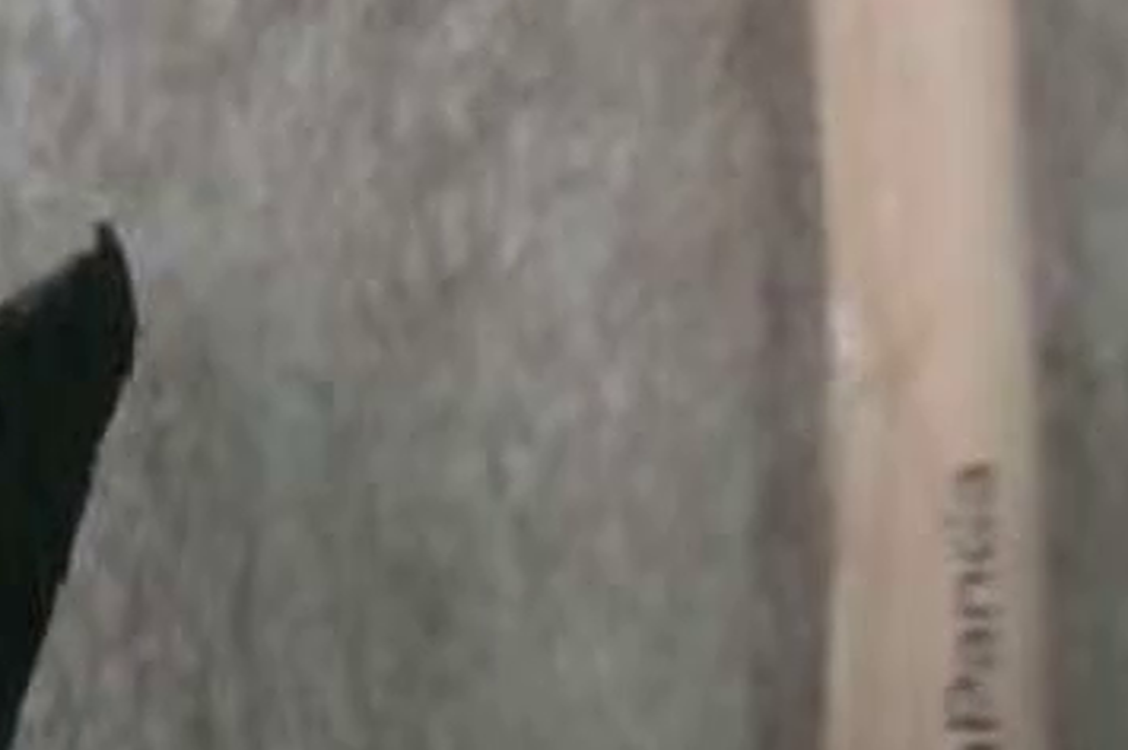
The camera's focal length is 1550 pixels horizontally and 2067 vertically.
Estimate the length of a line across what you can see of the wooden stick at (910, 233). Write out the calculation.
Real size: about 1.5 cm
Edges: (828, 235), (1025, 232)
Apparent size = sqrt((1025 - 828)^2 + (235 - 232)^2) = 197 px
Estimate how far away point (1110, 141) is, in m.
0.129
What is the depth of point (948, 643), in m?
0.107
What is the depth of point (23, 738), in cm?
12.1
